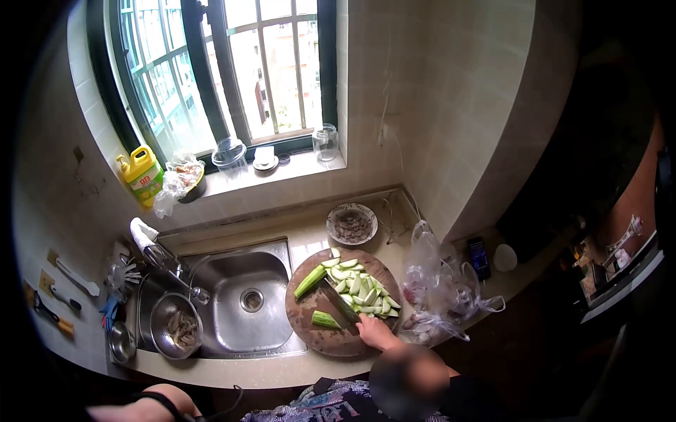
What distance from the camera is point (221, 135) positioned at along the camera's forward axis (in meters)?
0.623

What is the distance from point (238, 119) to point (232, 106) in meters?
0.051

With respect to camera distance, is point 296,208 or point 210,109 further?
point 296,208

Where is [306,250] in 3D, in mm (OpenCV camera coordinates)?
(-266, 371, 1561)

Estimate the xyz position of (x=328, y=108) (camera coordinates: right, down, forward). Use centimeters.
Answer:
(-4.7, -29.8, 65.4)

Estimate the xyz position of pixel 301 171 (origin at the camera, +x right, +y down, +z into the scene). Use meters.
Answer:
(-0.138, -0.098, 0.703)

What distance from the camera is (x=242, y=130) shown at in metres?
0.656

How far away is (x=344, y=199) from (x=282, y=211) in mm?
236

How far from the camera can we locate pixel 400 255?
698 millimetres

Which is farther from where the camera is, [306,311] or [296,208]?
[296,208]

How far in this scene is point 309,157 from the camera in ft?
2.432

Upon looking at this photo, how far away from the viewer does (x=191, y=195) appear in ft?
1.940

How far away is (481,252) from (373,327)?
20.17 inches

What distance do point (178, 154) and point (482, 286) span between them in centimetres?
119.0

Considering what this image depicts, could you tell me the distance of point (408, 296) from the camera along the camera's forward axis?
59.5 cm

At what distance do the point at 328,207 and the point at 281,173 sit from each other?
22.0cm

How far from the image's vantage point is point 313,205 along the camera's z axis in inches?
31.26

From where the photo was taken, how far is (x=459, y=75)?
38.7 cm

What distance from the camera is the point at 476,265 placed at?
2.091 ft

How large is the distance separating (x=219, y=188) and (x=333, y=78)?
52.3 cm
